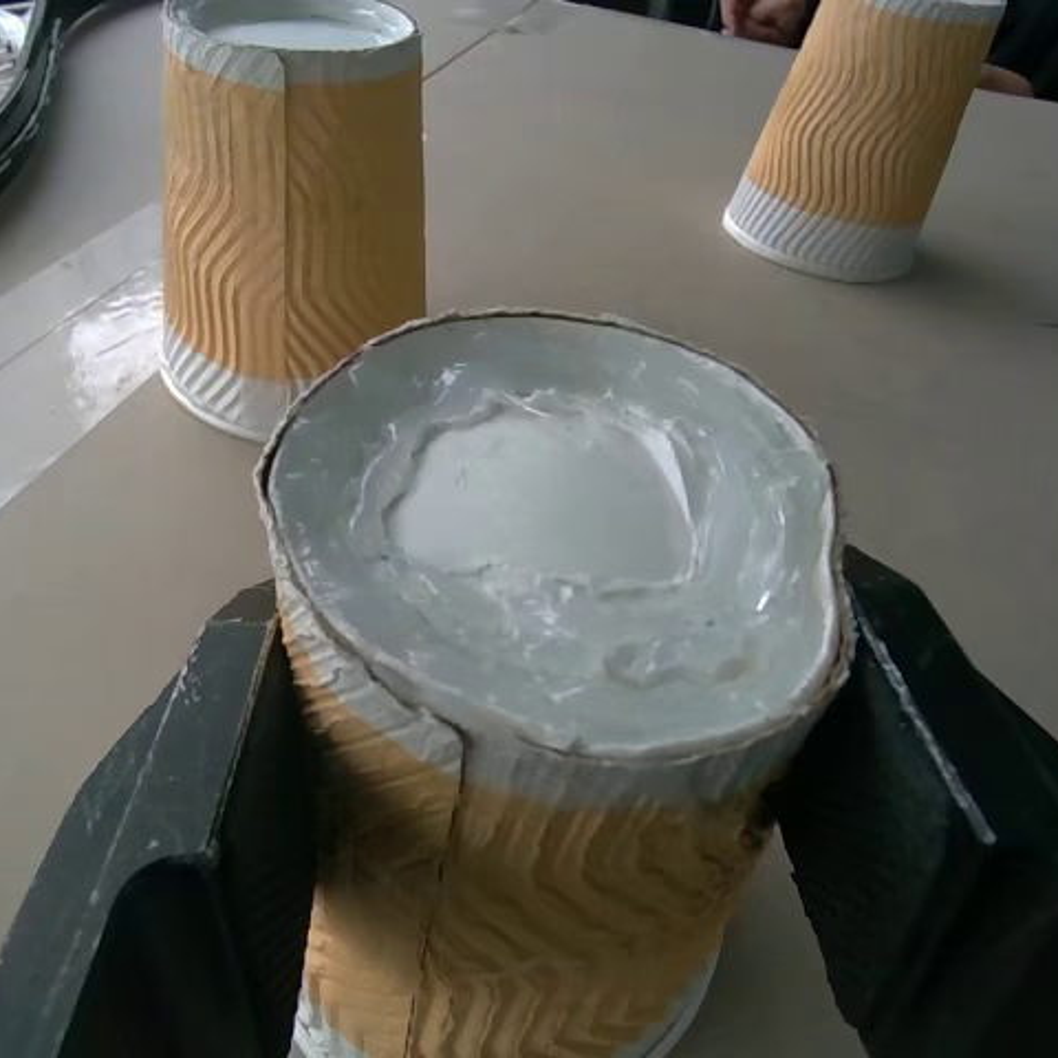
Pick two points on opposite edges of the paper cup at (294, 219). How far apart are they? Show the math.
Physical size: about 5.6 cm
Endpoints: (164, 219), (422, 219)
Size in pixels = 422 - 164 = 258 px
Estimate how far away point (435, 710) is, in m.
0.064
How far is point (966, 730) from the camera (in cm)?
6.3
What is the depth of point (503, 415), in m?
0.089
